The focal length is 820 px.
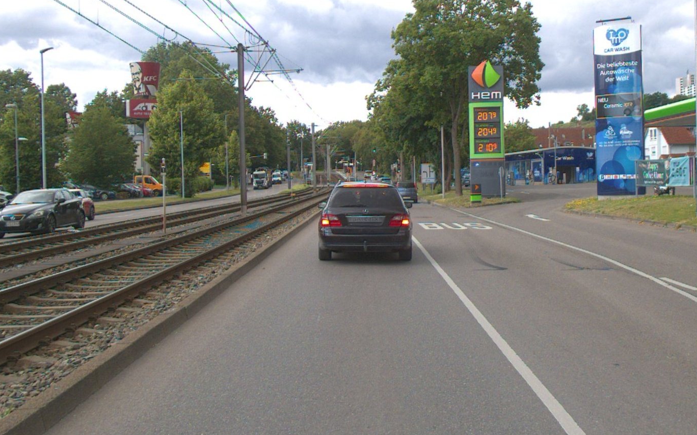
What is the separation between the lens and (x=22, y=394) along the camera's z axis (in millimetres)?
5823

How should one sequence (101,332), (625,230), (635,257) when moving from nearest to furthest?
1. (101,332)
2. (635,257)
3. (625,230)

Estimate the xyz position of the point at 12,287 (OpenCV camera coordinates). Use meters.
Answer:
(-4.77, 0.94, 11.96)

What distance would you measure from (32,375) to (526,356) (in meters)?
4.12

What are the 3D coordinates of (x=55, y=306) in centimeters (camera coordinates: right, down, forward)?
(-371, 107, 1064)

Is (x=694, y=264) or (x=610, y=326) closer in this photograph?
(x=610, y=326)

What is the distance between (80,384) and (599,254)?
42.8ft

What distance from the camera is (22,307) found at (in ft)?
34.8

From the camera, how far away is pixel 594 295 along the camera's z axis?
36.5 ft

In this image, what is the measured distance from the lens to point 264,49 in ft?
120

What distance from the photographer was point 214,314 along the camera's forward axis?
9777 mm

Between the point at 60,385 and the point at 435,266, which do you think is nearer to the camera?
the point at 60,385

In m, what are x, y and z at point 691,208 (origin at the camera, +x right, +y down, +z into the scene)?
(10.70, -0.27, 25.24)

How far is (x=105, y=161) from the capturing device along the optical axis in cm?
7658

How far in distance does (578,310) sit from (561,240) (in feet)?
37.5

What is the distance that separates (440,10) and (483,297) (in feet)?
133

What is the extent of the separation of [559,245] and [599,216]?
451 inches

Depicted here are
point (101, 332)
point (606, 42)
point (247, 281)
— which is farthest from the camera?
point (606, 42)

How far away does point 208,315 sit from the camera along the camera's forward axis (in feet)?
31.7

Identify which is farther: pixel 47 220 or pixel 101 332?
pixel 47 220

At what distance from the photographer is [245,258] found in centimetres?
1545

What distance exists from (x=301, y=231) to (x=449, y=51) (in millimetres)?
28098

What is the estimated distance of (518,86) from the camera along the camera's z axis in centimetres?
5427
